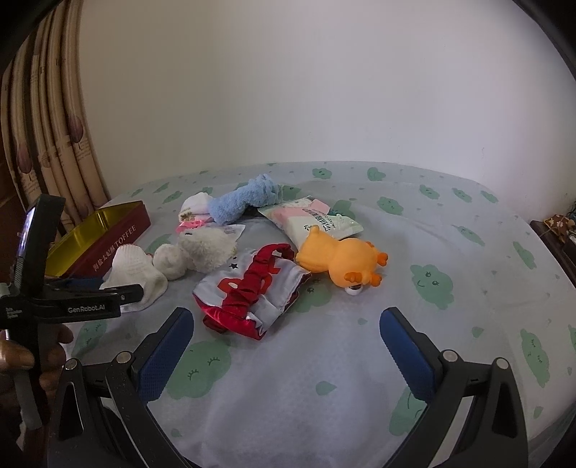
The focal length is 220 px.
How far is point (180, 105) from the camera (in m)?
0.509
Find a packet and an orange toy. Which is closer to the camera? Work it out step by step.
Packet: at (295, 216), depth ~ 27.8 cm
Orange toy: at (351, 260), depth ~ 18.6 cm
Compare the depths: 18.6 < 27.8
Answer: orange toy
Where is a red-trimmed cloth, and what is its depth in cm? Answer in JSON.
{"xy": [241, 298], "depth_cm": 15.7}
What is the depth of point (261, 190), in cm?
31.4
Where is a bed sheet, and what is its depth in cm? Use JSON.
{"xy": [319, 394], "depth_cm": 12.6}
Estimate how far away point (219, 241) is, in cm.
22.4
